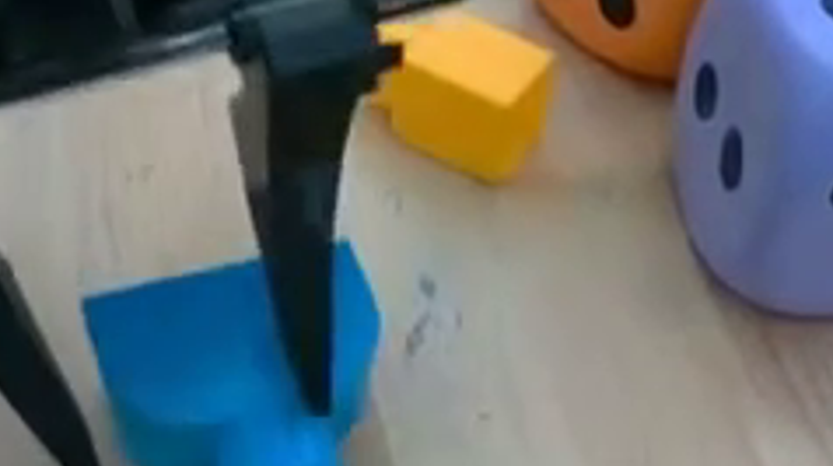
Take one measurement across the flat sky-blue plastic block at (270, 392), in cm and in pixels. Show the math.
Real size ≈ 5.8 cm
Opposite edges: (112, 429), (371, 370)
Size in the image = √((371 − 112)² + (429 − 370)²) = 266 px
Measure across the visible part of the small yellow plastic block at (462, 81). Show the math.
Real size ≈ 4.3 cm
Opposite edges: (431, 156), (489, 21)
Size in the image = √((489 − 431)² + (156 − 21)²) = 147 px
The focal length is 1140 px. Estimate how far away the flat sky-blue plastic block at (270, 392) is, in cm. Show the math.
Depth = focal length × real size / size in the image = 1140 × 5.8 / 266 = 24.9 cm
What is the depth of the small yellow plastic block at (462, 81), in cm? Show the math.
Depth = focal length × real size / size in the image = 1140 × 4.3 / 147 = 33.3 cm
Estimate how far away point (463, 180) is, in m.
0.338
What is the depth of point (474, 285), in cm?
31.3
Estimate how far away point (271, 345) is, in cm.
25.2
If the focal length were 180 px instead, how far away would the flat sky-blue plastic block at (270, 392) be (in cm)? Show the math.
Depth = focal length × real size / size in the image = 180 × 5.8 / 266 = 3.9 cm
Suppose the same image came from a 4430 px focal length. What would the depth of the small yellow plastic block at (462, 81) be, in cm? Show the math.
Depth = focal length × real size / size in the image = 4430 × 4.3 / 147 = 129.6 cm
